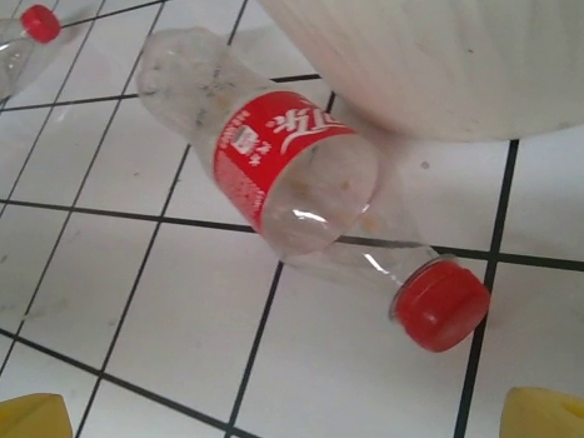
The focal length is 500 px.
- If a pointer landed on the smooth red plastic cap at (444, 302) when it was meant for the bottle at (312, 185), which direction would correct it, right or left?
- left
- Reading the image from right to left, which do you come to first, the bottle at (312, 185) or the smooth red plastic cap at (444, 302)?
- the smooth red plastic cap
